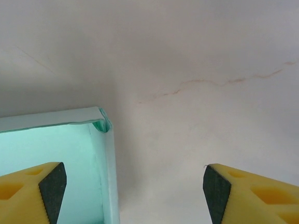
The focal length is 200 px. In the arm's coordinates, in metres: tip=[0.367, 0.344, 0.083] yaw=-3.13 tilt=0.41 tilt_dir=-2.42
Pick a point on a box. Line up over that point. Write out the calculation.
Box: pixel (29, 146)
Where the gripper would land: (109, 129)
Error right in the image ~ -0.054 m
Error up in the image ~ -0.007 m
Image right, in the arm's axes = (cos(yaw), sin(yaw)) = (cos(-3.13), sin(-3.13)) = (-1.000, -0.012)
Image up, in the arm's axes = (-sin(yaw), cos(yaw)) = (0.012, -1.000)
Move = error right * image right + error up * image up = -0.054 * (-1.000, -0.012) + (-0.007) * (0.012, -1.000) = (0.054, 0.008) m
Target = tip + move = (0.367, 0.344) + (0.054, 0.008) = (0.421, 0.352) m
Distance to move = sqrt(0.054**2 + 0.008**2) = 0.055 m
Already lined up (within 0.02 m)? 0.055 >= 0.02, so no
